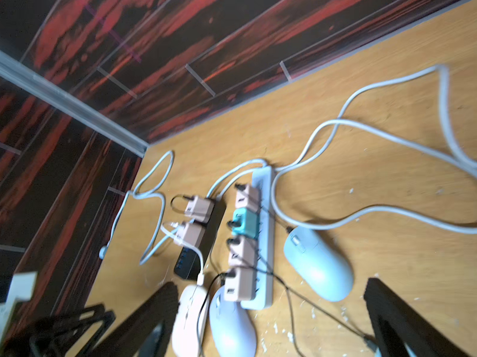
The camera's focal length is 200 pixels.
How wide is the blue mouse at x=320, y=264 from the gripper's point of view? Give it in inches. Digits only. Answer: 2.2
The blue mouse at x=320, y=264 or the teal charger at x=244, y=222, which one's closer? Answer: blue mouse
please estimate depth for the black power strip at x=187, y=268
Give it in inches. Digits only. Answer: 15.6
